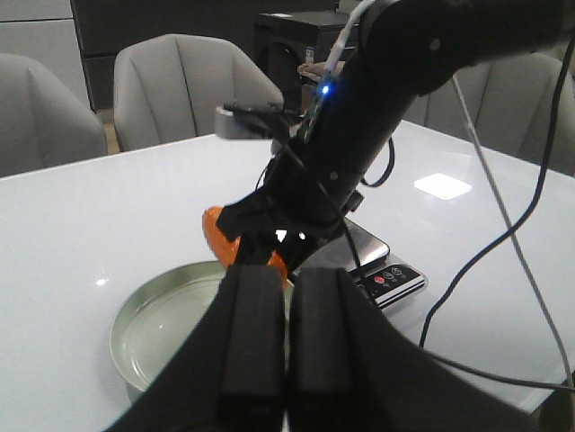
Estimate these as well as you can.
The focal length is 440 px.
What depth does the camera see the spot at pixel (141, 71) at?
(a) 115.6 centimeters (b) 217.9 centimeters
(a)
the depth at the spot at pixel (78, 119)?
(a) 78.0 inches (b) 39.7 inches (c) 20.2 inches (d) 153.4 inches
(b)
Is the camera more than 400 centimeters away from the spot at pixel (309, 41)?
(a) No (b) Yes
(a)
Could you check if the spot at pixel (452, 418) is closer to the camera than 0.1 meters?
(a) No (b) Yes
(b)
